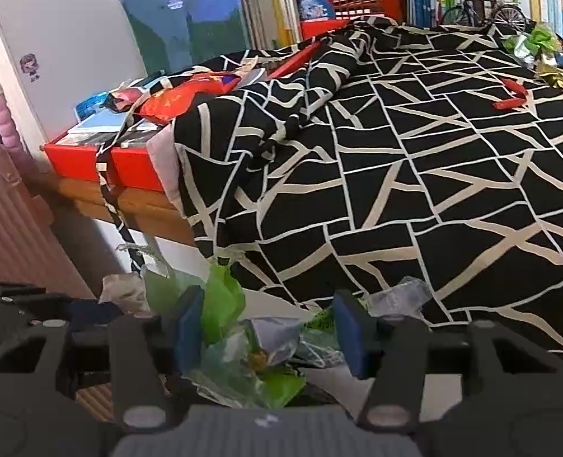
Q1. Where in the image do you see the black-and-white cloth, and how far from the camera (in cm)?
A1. [468, 175], 34.4 cm

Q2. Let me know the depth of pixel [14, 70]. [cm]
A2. 47.0 cm

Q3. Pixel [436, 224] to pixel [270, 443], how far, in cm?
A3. 28.5 cm

